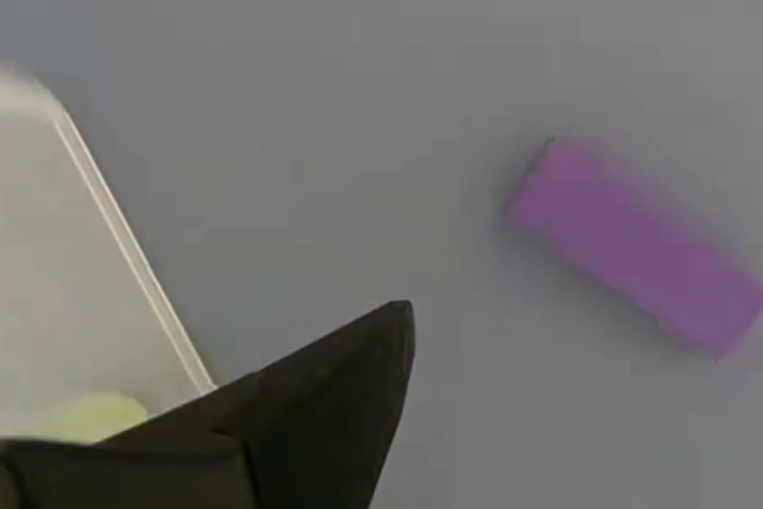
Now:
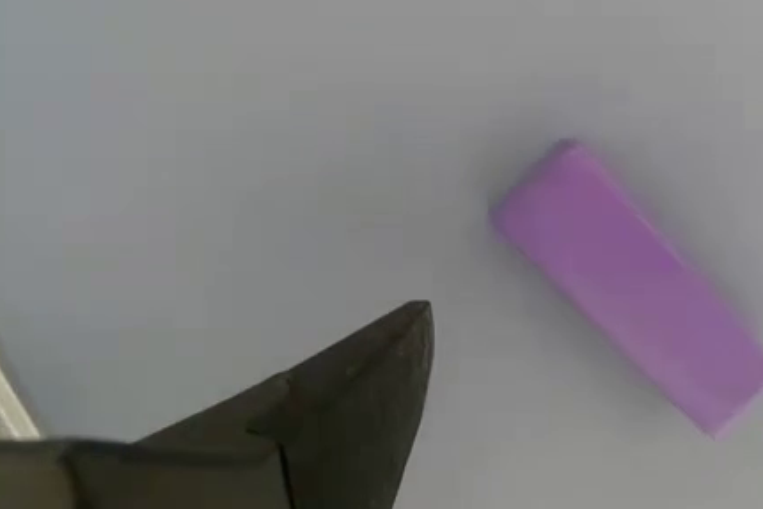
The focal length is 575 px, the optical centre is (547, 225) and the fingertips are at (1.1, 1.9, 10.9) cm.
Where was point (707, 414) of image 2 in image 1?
[710, 342]
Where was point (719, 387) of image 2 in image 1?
[721, 320]
